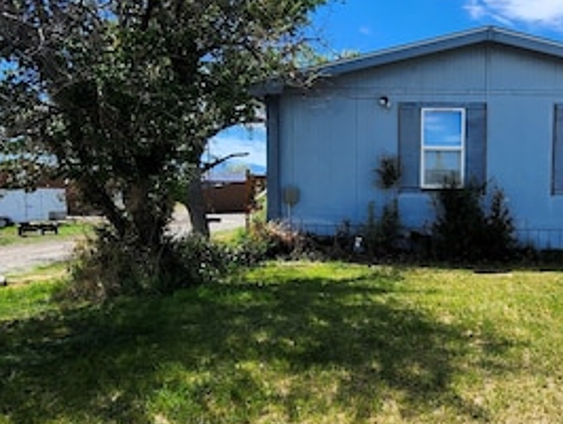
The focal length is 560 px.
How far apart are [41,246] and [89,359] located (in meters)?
19.6

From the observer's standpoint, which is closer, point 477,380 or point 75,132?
point 477,380

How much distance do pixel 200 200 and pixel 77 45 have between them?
8017 mm

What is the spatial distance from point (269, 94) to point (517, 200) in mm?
4933

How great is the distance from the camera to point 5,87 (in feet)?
23.6

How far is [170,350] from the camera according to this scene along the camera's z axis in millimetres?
5140

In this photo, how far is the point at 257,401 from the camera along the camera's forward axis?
388cm

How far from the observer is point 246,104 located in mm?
8826

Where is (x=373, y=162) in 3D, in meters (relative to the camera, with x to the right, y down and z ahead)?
(1.78, -0.92, 10.42)

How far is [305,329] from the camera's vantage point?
17.8 feet

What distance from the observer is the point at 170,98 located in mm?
7215

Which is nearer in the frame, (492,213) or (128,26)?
(128,26)

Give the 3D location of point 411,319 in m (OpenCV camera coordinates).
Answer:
(1.35, 1.11, 5.55)

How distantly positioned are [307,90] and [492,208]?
400 centimetres

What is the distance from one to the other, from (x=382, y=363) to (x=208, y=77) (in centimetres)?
482

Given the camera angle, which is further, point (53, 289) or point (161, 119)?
point (53, 289)

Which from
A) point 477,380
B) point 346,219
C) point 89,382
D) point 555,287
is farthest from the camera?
point 346,219

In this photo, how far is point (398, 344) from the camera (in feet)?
15.7

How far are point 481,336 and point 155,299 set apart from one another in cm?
413

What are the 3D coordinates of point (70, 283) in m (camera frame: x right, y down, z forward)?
(-2.73, 1.02, 8.83)

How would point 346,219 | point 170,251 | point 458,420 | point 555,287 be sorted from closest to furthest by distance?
point 458,420 < point 555,287 < point 170,251 < point 346,219

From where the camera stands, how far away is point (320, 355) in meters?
4.67

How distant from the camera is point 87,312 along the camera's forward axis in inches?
284
